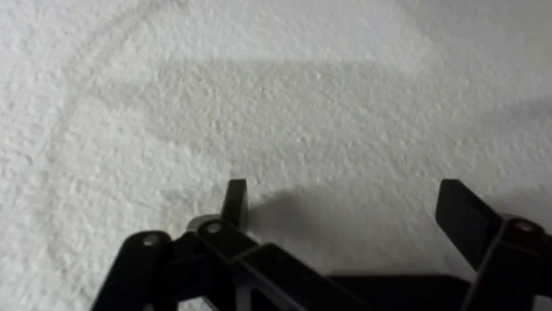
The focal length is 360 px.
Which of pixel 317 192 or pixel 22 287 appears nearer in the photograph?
pixel 22 287

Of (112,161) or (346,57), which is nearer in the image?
(112,161)

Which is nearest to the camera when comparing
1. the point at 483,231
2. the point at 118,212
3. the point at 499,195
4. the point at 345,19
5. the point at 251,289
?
the point at 251,289

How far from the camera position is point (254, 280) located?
0.088 m

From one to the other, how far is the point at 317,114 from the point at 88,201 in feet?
0.423

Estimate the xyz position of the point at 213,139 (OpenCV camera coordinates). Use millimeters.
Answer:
(-33, -9, 190)

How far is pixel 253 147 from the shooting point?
0.624 ft

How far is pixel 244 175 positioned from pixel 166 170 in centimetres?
3.8

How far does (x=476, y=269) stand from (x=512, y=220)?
2.3 cm

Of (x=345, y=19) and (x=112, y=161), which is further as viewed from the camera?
(x=345, y=19)

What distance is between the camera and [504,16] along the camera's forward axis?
1.050ft

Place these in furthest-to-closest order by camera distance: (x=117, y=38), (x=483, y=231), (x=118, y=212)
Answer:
(x=117, y=38), (x=118, y=212), (x=483, y=231)

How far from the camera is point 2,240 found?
144 mm

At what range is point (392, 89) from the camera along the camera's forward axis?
0.236 m

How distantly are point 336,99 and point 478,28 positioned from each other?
171mm

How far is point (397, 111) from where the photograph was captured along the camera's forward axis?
223 millimetres

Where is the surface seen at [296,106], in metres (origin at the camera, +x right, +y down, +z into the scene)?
(0.012, -0.029, 0.213)

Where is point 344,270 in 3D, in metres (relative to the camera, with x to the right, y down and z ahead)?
(0.030, 0.050, 0.155)

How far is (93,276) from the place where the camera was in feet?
0.458

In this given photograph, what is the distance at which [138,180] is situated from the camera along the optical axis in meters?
0.168

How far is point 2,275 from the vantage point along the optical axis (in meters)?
0.136

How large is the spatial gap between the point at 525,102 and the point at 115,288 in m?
0.274

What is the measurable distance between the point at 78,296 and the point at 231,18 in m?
0.204
